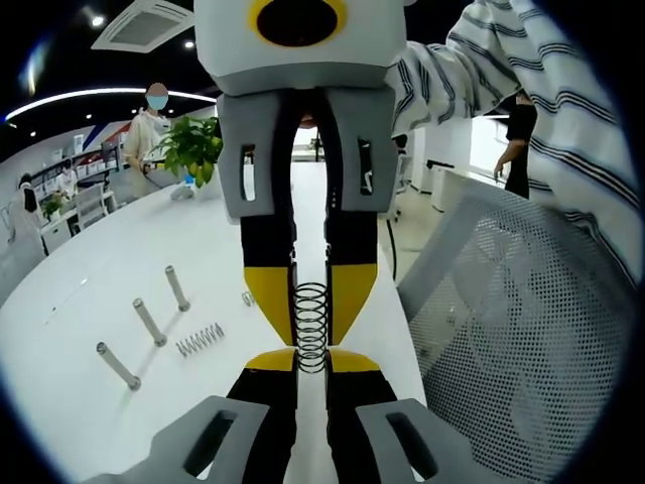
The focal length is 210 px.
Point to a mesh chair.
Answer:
(504, 334)

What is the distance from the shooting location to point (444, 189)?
3085 millimetres

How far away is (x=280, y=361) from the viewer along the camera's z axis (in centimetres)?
8.8

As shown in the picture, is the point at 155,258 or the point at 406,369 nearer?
the point at 406,369

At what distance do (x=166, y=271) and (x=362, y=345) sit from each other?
21.9 cm

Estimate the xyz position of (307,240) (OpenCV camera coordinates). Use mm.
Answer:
(-18, -19, 388)

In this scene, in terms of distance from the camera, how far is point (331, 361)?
0.090 metres

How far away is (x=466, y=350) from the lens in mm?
157

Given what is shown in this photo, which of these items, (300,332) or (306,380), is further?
(306,380)

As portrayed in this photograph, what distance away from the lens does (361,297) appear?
0.093 metres

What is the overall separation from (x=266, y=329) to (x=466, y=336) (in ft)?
0.680

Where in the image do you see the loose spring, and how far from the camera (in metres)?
[200, 340], 0.183 metres

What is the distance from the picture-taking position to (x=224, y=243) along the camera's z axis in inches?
14.86

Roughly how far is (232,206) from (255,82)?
2.22 inches

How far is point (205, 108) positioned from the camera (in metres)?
4.423

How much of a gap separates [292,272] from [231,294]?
0.191 metres

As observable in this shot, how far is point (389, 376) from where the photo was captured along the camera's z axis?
154 mm

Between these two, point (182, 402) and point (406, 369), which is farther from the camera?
point (406, 369)

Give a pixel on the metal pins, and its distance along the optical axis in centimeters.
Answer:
(147, 321), 15.0 centimeters

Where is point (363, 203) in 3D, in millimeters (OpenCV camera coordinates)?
(19, -20, 87)
